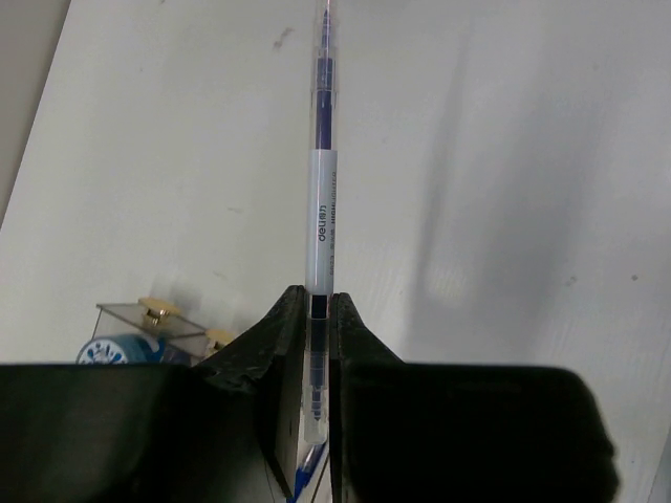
Give me the range from the camera to the spot at pixel (x=652, y=163). (Unit: cm) A rough figure will do. Reply in plain English.
It's about 29 centimeters away.
Please report the distance between the lens and the blue-white tub at (x=110, y=349). (Unit: cm) A rough figure will do. Reply in plain English.
It's roughly 34 centimeters from the lens.
the depth at the spot at pixel (x=342, y=318), in cm? A rough figure will do. Reply in plain English.
About 11 centimeters from the camera.
How far into the scene is the spot at pixel (x=118, y=288), counting from the camera, in cm? A rough figure will do. Reply in plain English.
Close to 44 centimeters.
What's the straight distance from the blue-white tub at (x=110, y=349) over to the spot at pixel (x=342, y=318), in cm? A rough figure will do. Reply in plain English.
The distance is about 30 centimeters.
What's the camera depth reading for the spot at pixel (x=171, y=43), in cm? A rough figure will do. Reply in plain English.
45 centimeters.
Need depth of the spot at pixel (x=354, y=264) from the camera. (Unit: cm) A rough figure will do. Reply in plain English.
Around 36 centimeters.
